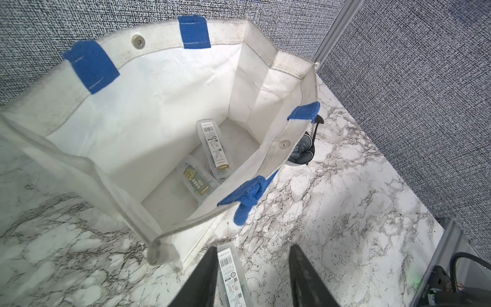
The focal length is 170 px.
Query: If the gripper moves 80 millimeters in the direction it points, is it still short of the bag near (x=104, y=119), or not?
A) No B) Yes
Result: B
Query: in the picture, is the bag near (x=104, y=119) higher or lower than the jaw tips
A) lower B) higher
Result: B
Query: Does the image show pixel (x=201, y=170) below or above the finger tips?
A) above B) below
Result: A
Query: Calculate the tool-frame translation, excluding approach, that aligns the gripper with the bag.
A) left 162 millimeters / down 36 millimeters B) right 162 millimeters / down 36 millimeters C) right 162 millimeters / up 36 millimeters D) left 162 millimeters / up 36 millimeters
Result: D
